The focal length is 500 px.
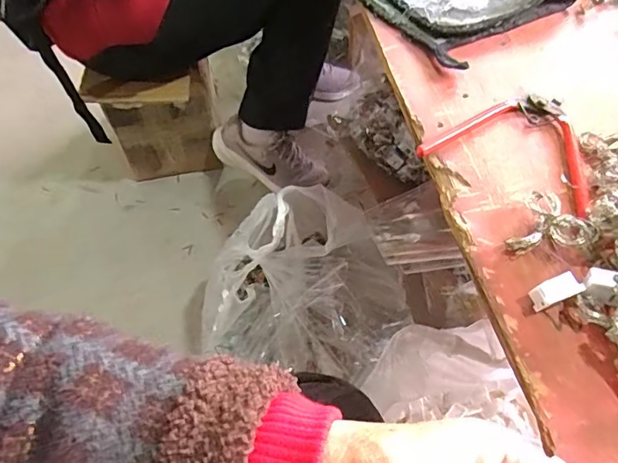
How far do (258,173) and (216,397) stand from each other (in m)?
0.84

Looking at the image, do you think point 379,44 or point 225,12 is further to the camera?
point 225,12

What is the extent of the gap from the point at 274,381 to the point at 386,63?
0.33 m

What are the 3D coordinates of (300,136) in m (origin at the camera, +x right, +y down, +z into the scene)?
(-0.018, -0.224, 1.182)

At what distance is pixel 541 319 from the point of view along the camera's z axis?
0.979ft

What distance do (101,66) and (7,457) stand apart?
2.557 feet

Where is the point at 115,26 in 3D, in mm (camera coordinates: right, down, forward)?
(-292, -311, 781)

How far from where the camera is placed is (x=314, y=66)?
37.07 inches

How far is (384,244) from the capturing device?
64.9 centimetres

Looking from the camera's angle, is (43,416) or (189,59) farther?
(189,59)

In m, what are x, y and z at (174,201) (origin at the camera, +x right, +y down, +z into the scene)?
(-0.288, -0.064, 1.099)

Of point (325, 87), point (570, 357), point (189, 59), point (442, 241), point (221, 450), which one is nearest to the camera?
point (221, 450)

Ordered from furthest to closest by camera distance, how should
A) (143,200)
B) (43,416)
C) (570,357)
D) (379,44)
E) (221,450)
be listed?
1. (143,200)
2. (379,44)
3. (570,357)
4. (43,416)
5. (221,450)

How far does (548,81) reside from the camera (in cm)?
44.2

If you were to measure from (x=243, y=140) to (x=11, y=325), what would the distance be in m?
0.79

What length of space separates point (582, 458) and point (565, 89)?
0.32 m

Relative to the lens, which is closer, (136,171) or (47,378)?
(47,378)

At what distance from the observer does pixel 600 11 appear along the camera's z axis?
0.51 m

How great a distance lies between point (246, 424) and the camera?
0.744 ft

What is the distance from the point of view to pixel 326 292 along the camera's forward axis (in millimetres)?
699

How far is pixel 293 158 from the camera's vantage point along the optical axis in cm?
103.6

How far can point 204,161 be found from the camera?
1.11m

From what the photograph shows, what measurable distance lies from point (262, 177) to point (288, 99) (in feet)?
0.57
